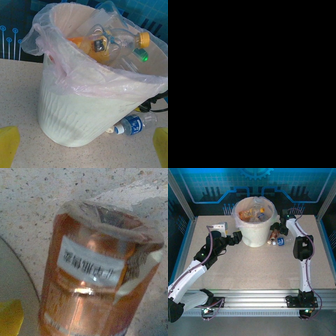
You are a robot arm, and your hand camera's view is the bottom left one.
Vertical fingertip aim correction toward the brown bottle at (93, 285) (wrist cam):
Up
